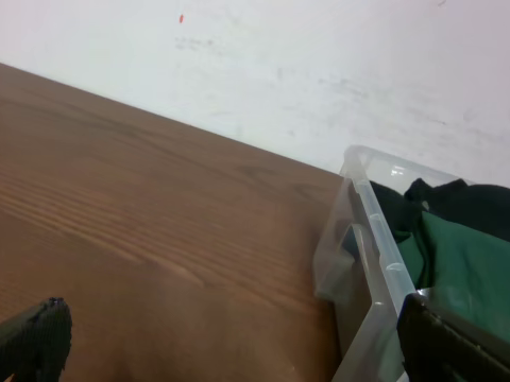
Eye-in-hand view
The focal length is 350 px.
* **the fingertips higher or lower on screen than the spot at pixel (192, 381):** Higher.
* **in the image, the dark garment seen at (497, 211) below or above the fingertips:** Above.
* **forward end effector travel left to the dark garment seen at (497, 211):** 0.19 meters.
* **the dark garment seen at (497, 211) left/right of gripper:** Right.
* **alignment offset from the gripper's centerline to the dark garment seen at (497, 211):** Right by 0.23 meters; down by 0.07 meters.
